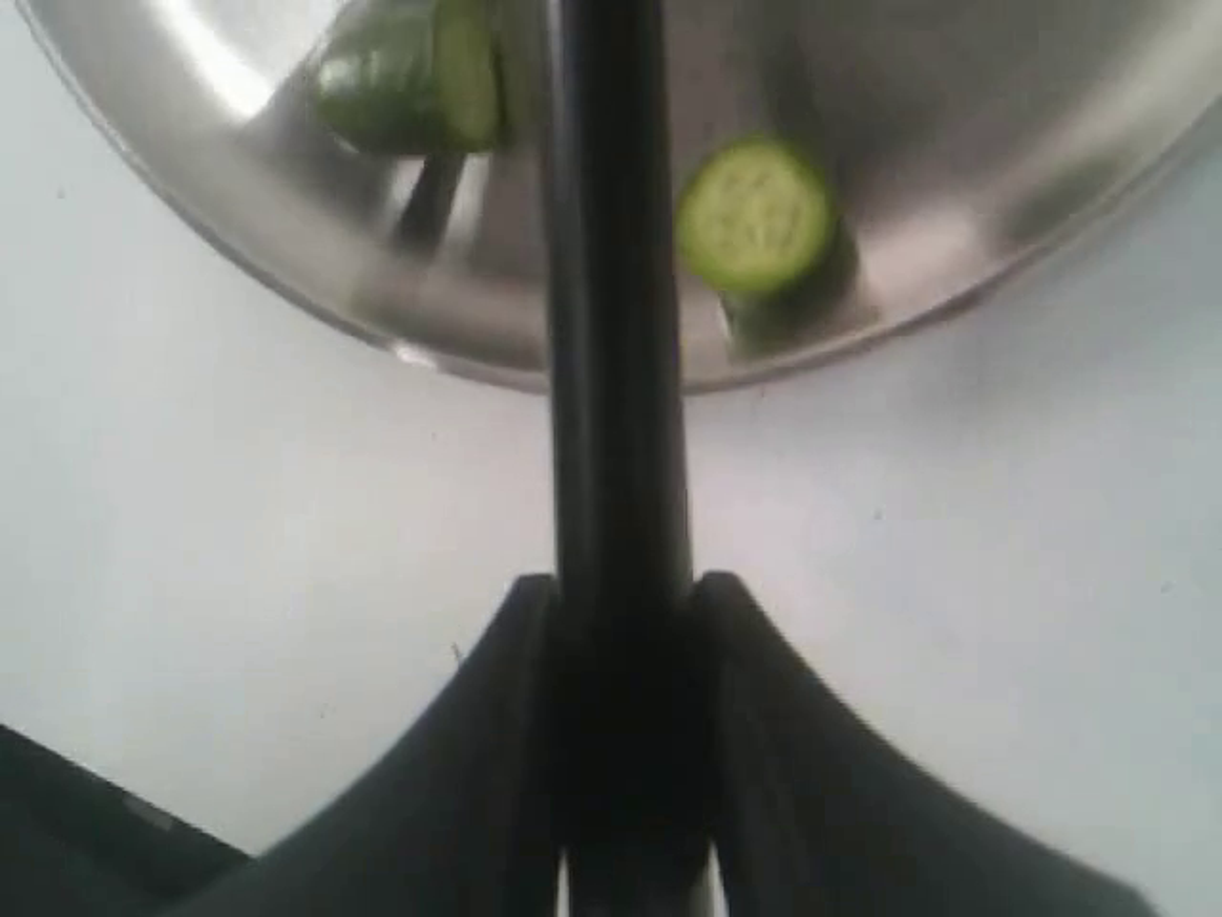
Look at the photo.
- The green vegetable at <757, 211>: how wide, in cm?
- 2.6 centimetres
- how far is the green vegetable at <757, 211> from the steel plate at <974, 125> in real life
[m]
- 0.039 metres
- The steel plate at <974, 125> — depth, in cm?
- 15.8 centimetres
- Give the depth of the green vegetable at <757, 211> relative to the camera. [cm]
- 15.7 centimetres
